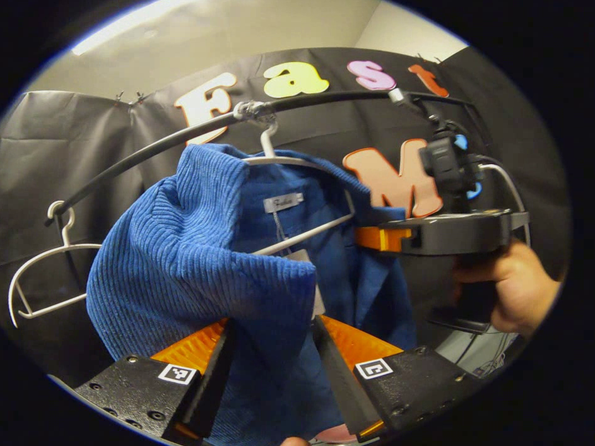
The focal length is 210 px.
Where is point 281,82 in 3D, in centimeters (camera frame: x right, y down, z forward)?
(-3.6, -58.1, 56.4)

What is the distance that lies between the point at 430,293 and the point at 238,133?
0.92 metres

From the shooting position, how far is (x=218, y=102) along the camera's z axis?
1.875 feet

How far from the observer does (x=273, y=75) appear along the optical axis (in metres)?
0.56

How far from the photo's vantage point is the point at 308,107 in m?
0.56

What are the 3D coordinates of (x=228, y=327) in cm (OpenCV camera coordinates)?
(-3.9, 7.0, 9.9)

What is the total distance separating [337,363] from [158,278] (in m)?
0.10

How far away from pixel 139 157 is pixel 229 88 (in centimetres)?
64.2

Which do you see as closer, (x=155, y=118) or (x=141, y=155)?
(x=141, y=155)

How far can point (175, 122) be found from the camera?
22.91 inches

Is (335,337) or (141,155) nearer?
(335,337)

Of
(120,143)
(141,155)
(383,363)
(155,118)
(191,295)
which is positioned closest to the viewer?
(383,363)

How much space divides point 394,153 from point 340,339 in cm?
63.1

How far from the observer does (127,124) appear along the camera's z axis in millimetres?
532

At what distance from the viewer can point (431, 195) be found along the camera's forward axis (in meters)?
0.55

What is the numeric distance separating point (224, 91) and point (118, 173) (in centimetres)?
63.3

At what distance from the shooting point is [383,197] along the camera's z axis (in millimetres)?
561

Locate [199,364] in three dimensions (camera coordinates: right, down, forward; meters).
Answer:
(-0.040, 0.071, 0.059)

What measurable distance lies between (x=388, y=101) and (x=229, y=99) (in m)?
0.58

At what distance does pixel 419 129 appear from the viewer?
21.50 inches

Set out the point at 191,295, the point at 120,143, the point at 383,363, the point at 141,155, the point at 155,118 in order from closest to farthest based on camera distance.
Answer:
1. the point at 383,363
2. the point at 191,295
3. the point at 141,155
4. the point at 120,143
5. the point at 155,118

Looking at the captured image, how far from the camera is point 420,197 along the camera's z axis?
0.56 meters

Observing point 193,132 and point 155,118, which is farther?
point 155,118
